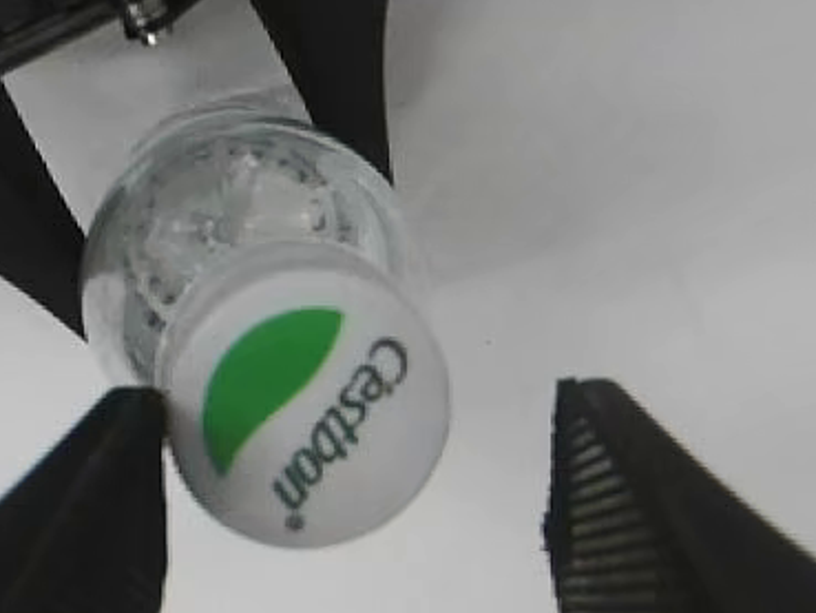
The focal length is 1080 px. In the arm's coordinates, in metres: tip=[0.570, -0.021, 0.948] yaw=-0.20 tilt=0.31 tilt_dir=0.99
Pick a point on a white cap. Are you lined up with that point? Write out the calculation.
White cap: at (310, 412)
Spot straight below the gripper: (366, 464)
Gap right in the image ≈ -0.007 m
Gap up in the image ≈ 0.009 m
Image right, in the arm's axes = (cos(yaw), sin(yaw)) = (cos(-0.20), sin(-0.20)) = (0.980, -0.199)
Image up, in the arm's axes = (-sin(yaw), cos(yaw)) = (0.199, 0.980)
Move = gap right × image right + gap up × image up = -0.007 × (0.980, -0.199) + 0.009 × (0.199, 0.980) = (-0.005, 0.010) m
New position = tip + move = (0.570, -0.021) + (-0.005, 0.010) = (0.565, -0.011) m
Length of the move = √((-0.005)² + 0.010²) = 0.011 m
Lined up (within 0.02 m)? 0.011 < 0.02, so yes
